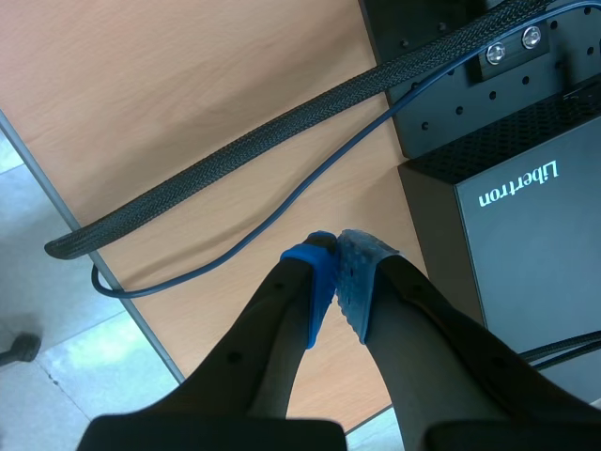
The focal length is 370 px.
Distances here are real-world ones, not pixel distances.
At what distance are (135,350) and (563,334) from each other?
1114mm

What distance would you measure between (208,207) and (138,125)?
71 mm

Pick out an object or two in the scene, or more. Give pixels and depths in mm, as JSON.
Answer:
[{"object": "black box", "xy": [527, 235], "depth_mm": 245}]

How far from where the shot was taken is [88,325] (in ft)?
3.424

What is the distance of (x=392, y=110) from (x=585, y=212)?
15.0cm

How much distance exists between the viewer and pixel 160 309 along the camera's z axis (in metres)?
0.286

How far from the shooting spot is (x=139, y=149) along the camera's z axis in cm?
24.6

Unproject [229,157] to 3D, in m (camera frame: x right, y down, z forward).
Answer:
(-0.047, -0.047, 0.233)

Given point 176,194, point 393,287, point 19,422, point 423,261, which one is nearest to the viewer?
point 393,287

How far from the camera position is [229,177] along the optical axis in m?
0.266

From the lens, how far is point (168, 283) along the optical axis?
0.268 meters

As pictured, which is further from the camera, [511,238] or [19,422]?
[19,422]

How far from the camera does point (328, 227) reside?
29.7cm

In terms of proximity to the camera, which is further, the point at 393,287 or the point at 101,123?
the point at 101,123

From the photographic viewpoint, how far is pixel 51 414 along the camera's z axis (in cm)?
110.9

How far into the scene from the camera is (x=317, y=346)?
330 millimetres

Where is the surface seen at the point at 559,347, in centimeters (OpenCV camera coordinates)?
(15.1, 6.8, 21.6)

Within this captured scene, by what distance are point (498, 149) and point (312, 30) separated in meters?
0.147
